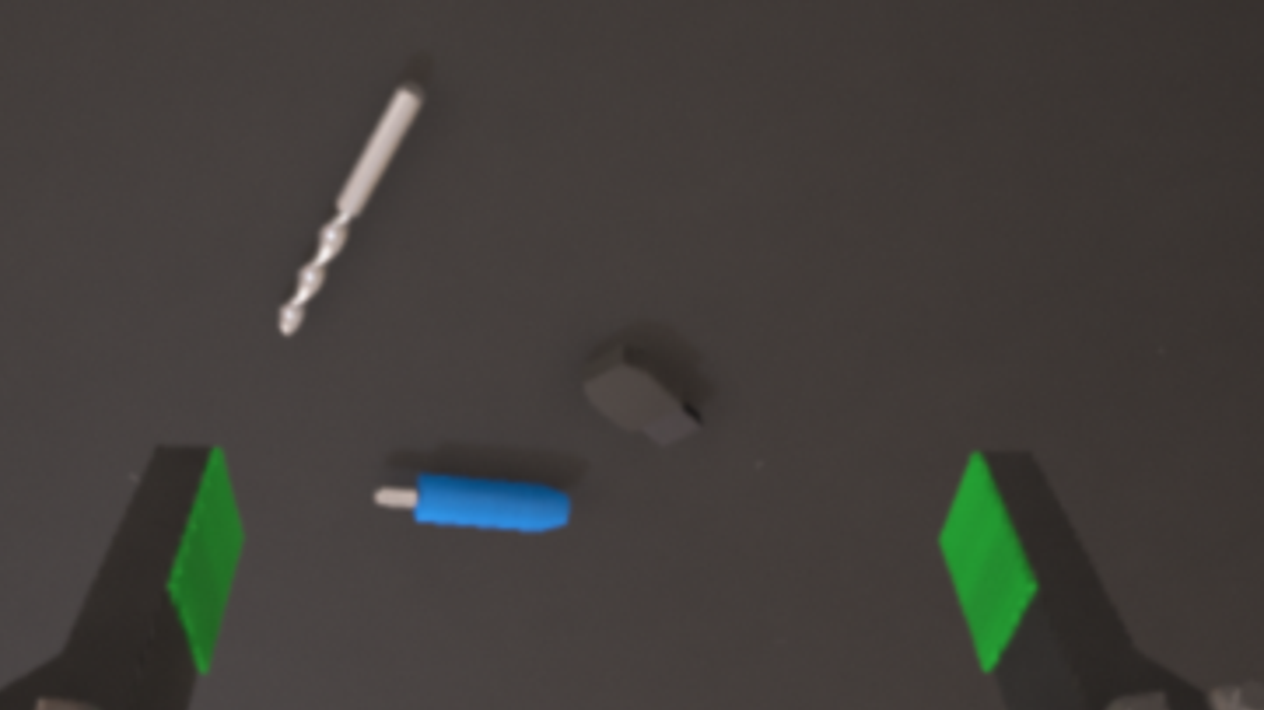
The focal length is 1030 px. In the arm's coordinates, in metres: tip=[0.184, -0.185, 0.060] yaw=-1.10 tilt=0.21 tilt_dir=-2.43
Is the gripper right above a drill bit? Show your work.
Drill bit: pixel (355, 197)
Where the gripper would land: (559, 110)
Gap right in the picture ≈ -0.039 m
Gap up in the picture ≈ -0.015 m
Picture right, in the arm's axes = (cos(yaw), sin(yaw)) = (cos(-1.10), sin(-1.10)) = (0.454, -0.891)
Picture up, in the arm's axes = (-sin(yaw), cos(yaw)) = (0.891, 0.454)
Move = gap right · picture right + gap up · picture up = -0.039 · (0.454, -0.891) + (-0.015) · (0.891, 0.454) = (-0.031, 0.028) m
Goal = tip + move = (0.184, -0.185) + (-0.031, 0.028) = (0.153, -0.157) m
Length of the move = √((-0.031)² + 0.028²) = 0.042 m
Lined up (within 0.02 m)? 0.042 ≥ 0.02, so no
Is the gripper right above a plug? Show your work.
Plug: pixel (477, 501)
Where the gripper would land: (559, 110)
Gap right in the picture ≈ -0.019 m
Gap up in the picture ≈ -0.114 m
Picture right, in the arm's axes = (cos(yaw), sin(yaw)) = (cos(-1.10), sin(-1.10)) = (0.454, -0.891)
Picture up, in the arm's axes = (-sin(yaw), cos(yaw)) = (0.891, 0.454)
Move = gap right · picture right + gap up · picture up = -0.019 · (0.454, -0.891) + (-0.114) · (0.891, 0.454) = (-0.110, -0.035) m
Goal = tip + move = (0.184, -0.185) + (-0.110, -0.035) = (0.074, -0.220) m
Length of the move = √((-0.110)² + (-0.035)²) = 0.115 m
Lined up (within 0.02 m)? 0.115 ≥ 0.02, so no
